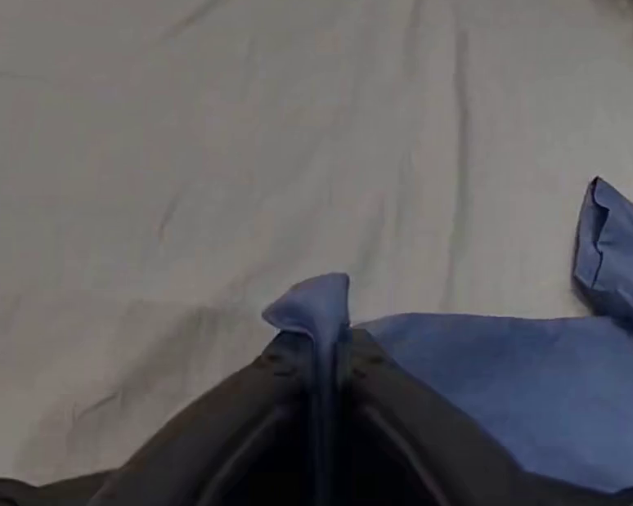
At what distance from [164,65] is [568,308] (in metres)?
0.362

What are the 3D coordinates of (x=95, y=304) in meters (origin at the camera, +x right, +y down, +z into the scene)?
(-0.119, 0.033, 0.237)

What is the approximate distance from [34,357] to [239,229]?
0.140 m

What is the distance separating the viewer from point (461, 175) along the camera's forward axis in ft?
1.148

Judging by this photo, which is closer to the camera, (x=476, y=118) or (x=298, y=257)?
(x=298, y=257)

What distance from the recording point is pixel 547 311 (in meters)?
0.304

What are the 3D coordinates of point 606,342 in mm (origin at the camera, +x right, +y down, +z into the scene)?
(200, 74, 288)

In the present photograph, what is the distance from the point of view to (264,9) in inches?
16.00

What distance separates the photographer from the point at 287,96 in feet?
1.148

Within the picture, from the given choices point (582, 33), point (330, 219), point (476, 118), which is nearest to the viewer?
point (330, 219)

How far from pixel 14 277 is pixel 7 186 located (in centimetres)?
6.5

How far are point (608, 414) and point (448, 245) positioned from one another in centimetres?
16.1

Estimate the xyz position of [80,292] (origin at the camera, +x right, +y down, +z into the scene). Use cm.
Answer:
(-12.8, 2.7, 23.7)

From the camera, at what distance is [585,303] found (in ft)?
1.034

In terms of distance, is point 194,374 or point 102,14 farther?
point 102,14

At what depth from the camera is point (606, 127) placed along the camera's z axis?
445mm

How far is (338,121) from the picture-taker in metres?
0.349

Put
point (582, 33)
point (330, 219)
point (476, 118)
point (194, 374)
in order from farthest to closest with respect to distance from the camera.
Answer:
point (582, 33)
point (476, 118)
point (330, 219)
point (194, 374)

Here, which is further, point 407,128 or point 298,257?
point 407,128

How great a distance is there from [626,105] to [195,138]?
523mm

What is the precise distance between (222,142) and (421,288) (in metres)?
0.166

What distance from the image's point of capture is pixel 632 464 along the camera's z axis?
0.786 feet

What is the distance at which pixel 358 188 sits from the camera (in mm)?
320
